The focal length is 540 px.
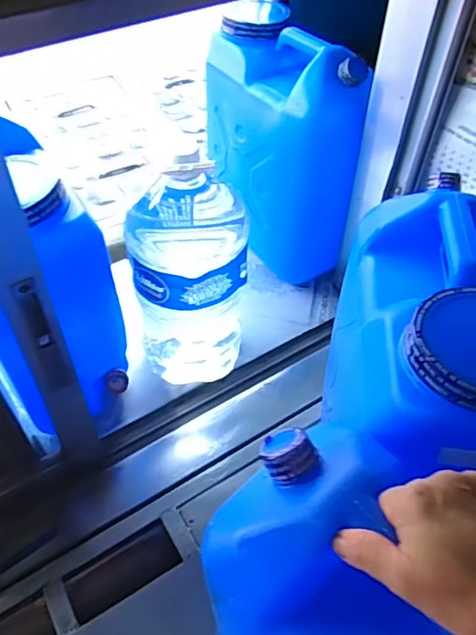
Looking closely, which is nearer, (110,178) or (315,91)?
(315,91)

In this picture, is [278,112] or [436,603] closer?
[436,603]

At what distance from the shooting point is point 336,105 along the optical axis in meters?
0.829

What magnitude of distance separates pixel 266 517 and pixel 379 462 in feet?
0.293

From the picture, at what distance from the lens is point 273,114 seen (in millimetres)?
877

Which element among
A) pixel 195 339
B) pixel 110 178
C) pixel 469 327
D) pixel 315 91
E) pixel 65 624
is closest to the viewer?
pixel 469 327

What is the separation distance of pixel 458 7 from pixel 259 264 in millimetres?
626

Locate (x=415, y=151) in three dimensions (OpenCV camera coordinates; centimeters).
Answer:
(24.6, -22.9, 74.4)

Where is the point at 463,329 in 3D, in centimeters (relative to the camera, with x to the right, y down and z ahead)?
(18.1, 1.0, 43.8)

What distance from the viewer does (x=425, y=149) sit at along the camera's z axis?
0.739m

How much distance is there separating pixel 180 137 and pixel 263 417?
1880 millimetres

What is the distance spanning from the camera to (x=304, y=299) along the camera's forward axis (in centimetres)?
107.6

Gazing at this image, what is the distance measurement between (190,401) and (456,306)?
0.550 metres

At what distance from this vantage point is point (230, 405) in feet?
3.007

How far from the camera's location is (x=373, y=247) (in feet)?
2.050

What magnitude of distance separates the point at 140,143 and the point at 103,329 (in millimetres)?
1856

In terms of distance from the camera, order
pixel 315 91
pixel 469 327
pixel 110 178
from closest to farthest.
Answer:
pixel 469 327 → pixel 315 91 → pixel 110 178

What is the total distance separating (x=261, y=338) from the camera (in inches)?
39.51

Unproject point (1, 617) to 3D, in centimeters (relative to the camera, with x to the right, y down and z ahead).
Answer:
(-30.3, 38.4, 68.6)

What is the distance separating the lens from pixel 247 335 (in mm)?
1009

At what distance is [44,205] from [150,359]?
40.5 centimetres

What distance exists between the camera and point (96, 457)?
786 mm

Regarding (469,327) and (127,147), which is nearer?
(469,327)
